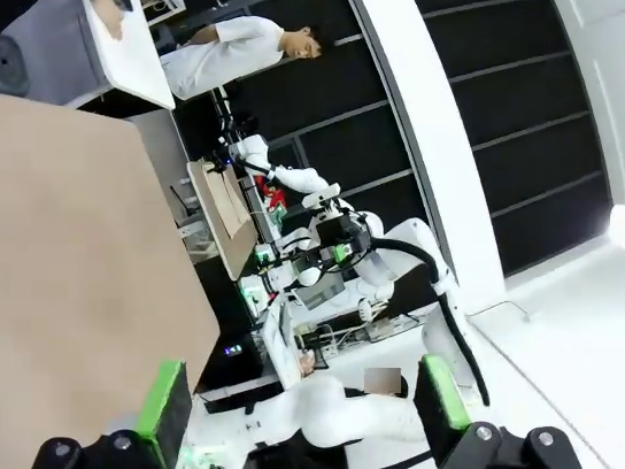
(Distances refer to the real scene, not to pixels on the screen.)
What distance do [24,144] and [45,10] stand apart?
2.777 meters

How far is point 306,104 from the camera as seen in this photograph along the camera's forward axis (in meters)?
4.563

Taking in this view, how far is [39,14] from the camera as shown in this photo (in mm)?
2166

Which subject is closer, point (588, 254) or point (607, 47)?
point (607, 47)

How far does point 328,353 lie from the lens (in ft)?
16.459

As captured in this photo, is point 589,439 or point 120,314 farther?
point 589,439

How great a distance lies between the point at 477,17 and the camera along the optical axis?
408.1cm

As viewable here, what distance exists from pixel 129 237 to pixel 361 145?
162.14 inches

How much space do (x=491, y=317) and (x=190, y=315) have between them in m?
4.158

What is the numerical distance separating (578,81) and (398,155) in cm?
263.1

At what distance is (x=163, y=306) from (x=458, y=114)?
171.14 inches

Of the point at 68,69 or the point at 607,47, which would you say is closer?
the point at 68,69

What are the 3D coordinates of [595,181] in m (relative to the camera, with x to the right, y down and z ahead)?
(3.692, -0.732, 4.527)

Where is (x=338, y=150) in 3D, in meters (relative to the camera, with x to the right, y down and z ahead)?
(0.293, -0.957, 4.649)

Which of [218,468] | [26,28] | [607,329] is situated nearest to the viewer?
[218,468]

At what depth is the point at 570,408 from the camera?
8.812 feet

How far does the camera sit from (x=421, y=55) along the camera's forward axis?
4207 mm

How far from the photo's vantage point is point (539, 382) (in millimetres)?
3103

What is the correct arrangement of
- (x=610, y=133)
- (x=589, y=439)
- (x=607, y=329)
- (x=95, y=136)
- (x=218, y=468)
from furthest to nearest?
(x=610, y=133), (x=607, y=329), (x=589, y=439), (x=218, y=468), (x=95, y=136)

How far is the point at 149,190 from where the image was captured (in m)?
0.948

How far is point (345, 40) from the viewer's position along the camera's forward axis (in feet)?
14.305

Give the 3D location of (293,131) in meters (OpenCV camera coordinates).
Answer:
(-0.213, -1.168, 4.627)

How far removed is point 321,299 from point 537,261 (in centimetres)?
325.2
